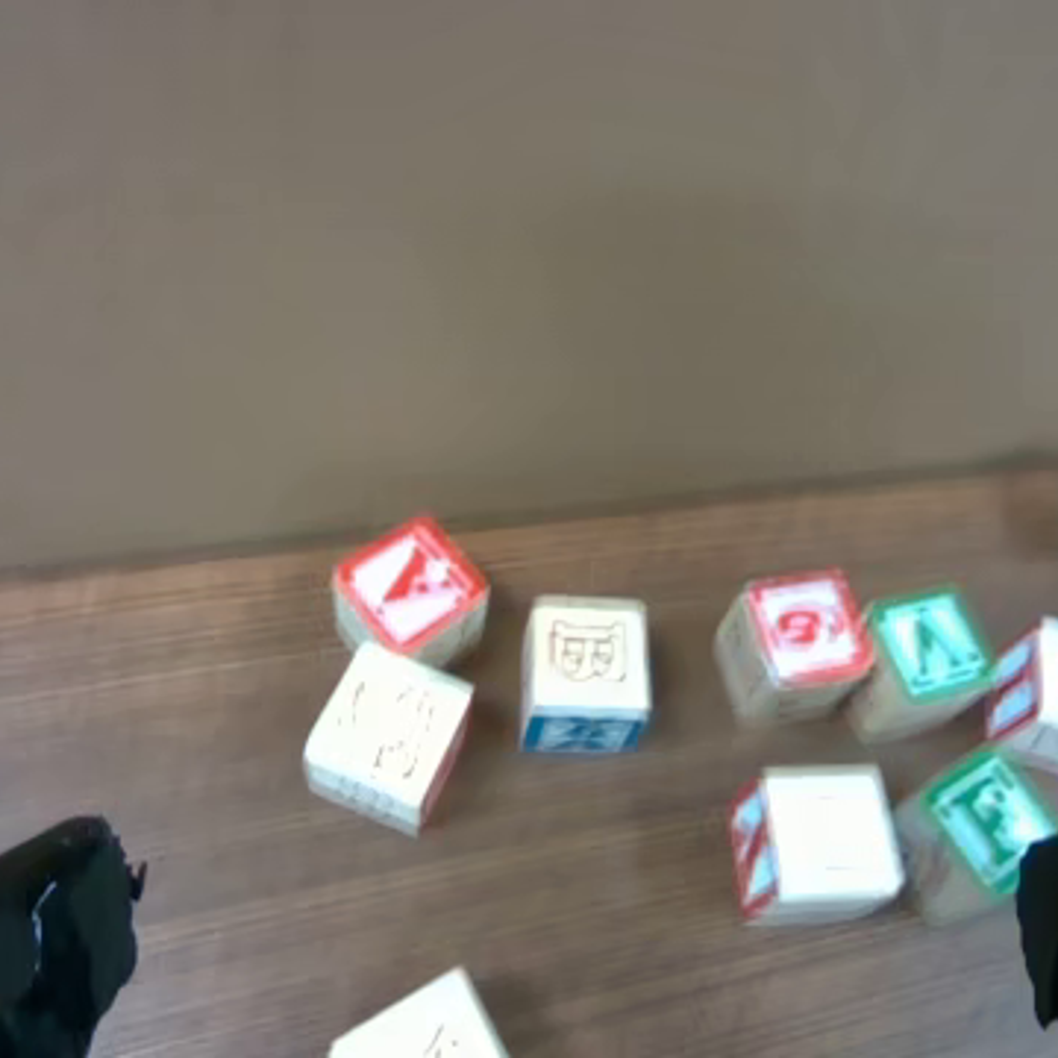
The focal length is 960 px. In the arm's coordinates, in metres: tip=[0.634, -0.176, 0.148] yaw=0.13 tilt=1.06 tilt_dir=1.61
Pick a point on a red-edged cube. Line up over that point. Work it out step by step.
Red-edged cube: pixel (404, 586)
Spot straight below the gripper: (495, 1026)
Gap right in the picture ≈ -0.030 m
Gap up in the picture ≈ 0.101 m
Picture right, in the arm's axes = (cos(yaw), sin(yaw)) = (cos(0.13), sin(0.13)) = (0.992, 0.130)
Picture up, in the arm's axes = (-sin(yaw), cos(yaw)) = (-0.130, 0.992)
Move = gap right × picture right + gap up × picture up = -0.030 × (0.992, 0.130) + 0.101 × (-0.130, 0.992) = (-0.043, 0.096) m
New position = tip + move = (0.634, -0.176) + (-0.043, 0.096) = (0.591, -0.080) m
Length of the move = √((-0.043)² + 0.096²) = 0.105 m
Lined up already (within 0.02 m)? 0.105 ≥ 0.02, so no
